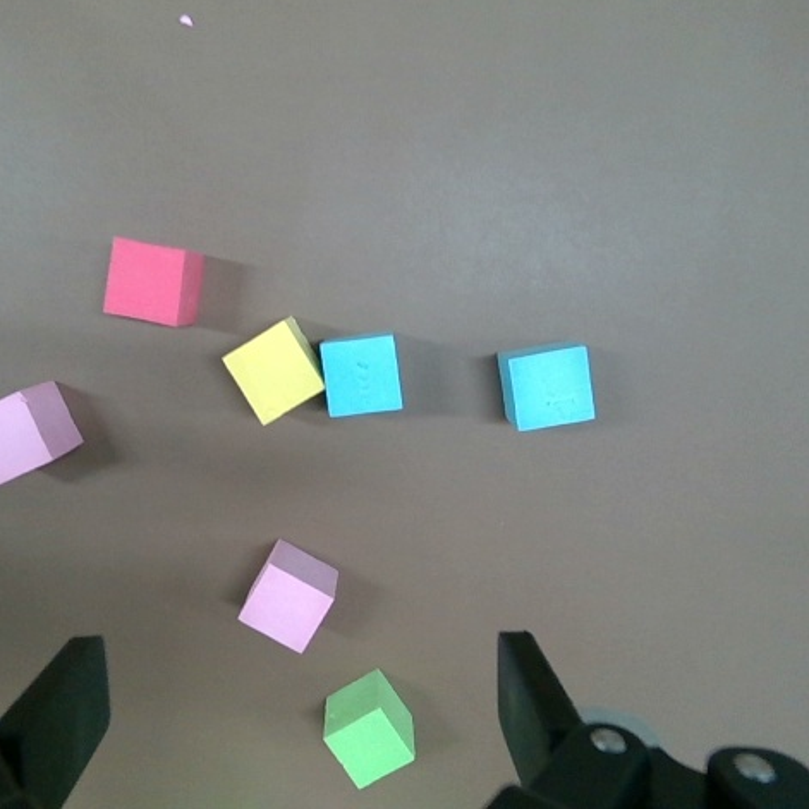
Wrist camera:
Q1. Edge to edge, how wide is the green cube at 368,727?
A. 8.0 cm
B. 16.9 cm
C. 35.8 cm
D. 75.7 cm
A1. A.

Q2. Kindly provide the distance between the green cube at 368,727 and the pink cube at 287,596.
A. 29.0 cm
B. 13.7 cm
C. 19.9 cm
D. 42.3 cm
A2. B.

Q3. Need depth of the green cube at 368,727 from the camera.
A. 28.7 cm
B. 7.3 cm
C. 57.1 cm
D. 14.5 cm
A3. C.

